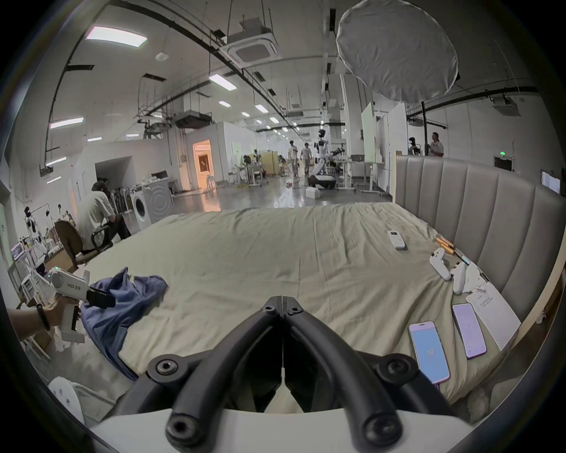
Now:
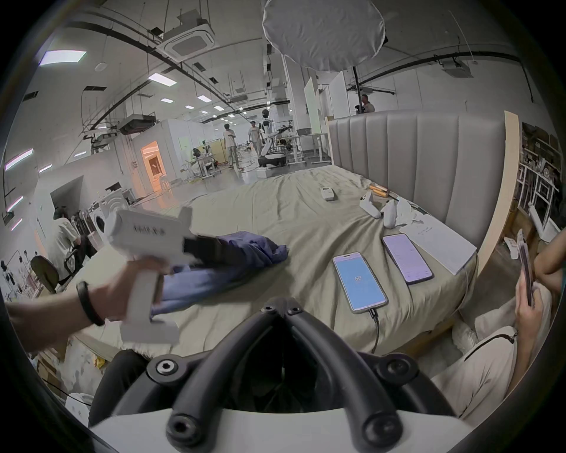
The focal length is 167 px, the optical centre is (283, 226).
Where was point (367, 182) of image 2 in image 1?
[433, 233]
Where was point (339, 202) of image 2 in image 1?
[409, 253]
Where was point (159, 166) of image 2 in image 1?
[208, 164]
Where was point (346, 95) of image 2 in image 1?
[406, 127]
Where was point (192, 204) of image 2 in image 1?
[241, 217]
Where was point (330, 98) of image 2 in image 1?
[388, 127]
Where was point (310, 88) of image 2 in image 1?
[369, 113]
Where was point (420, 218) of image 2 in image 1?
[484, 286]
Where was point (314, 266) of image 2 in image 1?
[391, 334]
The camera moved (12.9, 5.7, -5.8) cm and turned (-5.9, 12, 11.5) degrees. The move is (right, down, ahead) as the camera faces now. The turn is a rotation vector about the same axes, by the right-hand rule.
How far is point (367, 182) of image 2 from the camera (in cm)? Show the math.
In image 1: (433, 233)
Lens distortion: too large to triangulate
Depth ~ 74.6 cm
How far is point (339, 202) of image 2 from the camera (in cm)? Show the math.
In image 1: (409, 253)
Lens distortion: too large to triangulate
Depth ~ 63.2 cm
